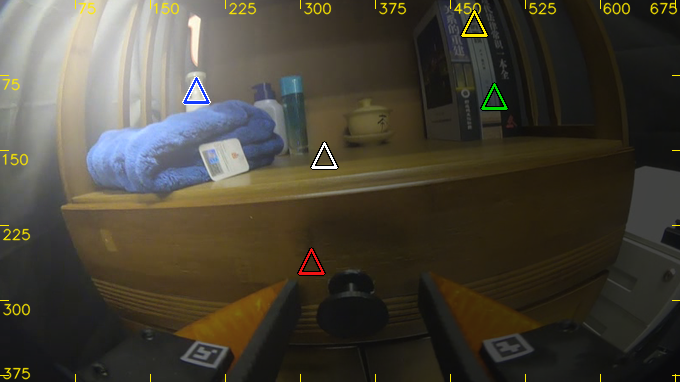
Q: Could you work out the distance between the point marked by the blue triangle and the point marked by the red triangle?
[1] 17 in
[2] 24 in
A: 1
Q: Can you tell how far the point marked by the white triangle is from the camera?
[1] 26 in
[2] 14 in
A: 2
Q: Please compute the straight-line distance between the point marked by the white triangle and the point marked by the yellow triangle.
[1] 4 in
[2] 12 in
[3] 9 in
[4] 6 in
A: 2
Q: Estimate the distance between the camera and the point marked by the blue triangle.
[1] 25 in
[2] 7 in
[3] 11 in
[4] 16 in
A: 4
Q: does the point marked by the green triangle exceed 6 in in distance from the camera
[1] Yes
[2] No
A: 1
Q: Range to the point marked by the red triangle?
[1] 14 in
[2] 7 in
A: 2
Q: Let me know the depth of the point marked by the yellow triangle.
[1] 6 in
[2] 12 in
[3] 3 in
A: 2
